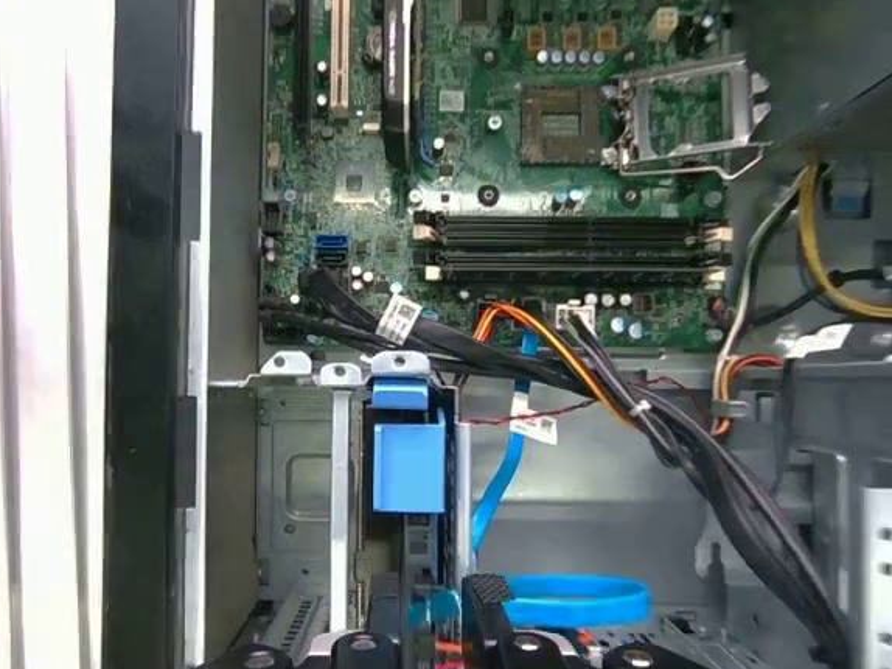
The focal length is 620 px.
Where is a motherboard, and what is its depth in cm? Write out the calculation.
Position in the image: (468, 156)
Opposite edges: (264, 168), (720, 168)
Size in the image = 720 − 264 = 456 px
Real size ≈ 23.2 cm
Depth = focal length × real size / size in the image = 620 × 23.2 / 456 = 31.5 cm
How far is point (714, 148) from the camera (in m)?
0.30
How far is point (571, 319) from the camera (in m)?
0.30
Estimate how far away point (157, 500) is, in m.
0.17
